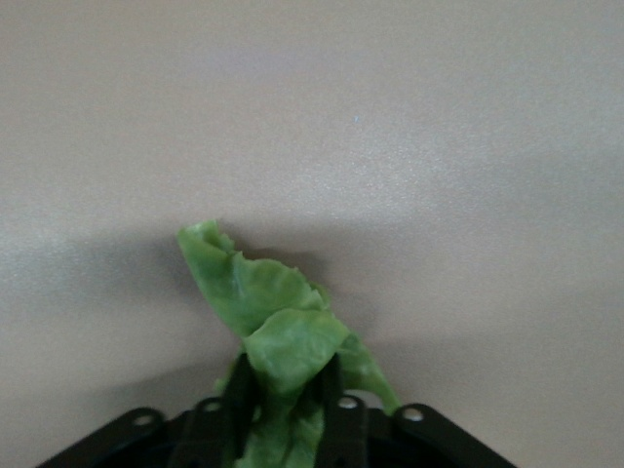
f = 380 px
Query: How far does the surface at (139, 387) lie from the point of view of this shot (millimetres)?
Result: approx. 152 mm
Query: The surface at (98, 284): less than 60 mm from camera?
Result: no
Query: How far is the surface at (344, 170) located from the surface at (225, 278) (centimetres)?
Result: approx. 6.2 cm
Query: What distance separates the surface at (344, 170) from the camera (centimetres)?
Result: approx. 14.9 cm
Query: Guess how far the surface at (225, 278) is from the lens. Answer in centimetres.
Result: approx. 13.9 cm
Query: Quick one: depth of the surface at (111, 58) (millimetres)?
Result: approx. 145 mm
